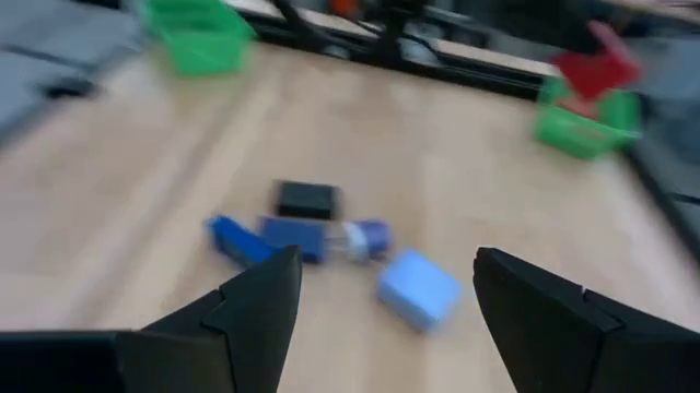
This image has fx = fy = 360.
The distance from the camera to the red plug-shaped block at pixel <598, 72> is 298 millimetres.
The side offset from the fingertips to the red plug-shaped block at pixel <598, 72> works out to 199 millimetres to the right.
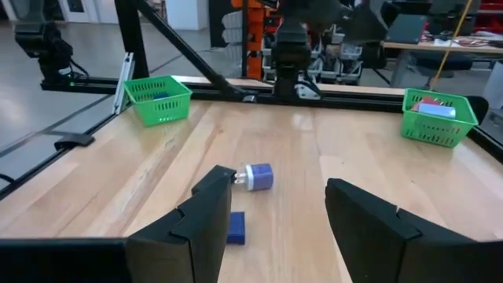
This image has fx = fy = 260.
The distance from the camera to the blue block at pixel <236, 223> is 279 millimetres.
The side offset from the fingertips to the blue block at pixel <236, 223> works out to 29 millimetres to the left.
